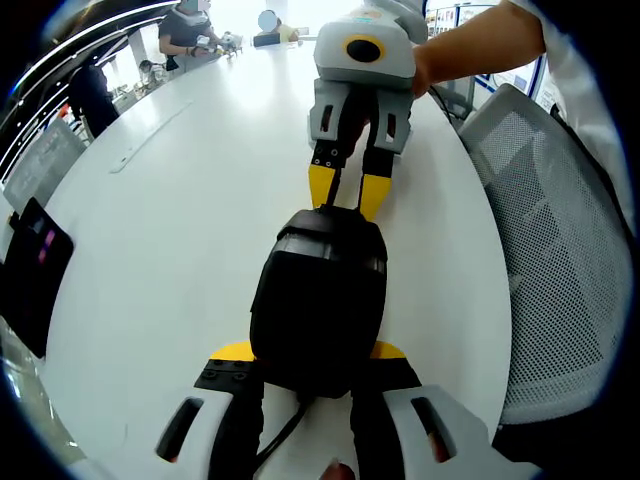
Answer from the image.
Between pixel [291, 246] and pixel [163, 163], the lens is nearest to pixel [291, 246].
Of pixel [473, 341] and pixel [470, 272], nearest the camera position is pixel [473, 341].
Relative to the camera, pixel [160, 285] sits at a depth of 15.5 centimeters.
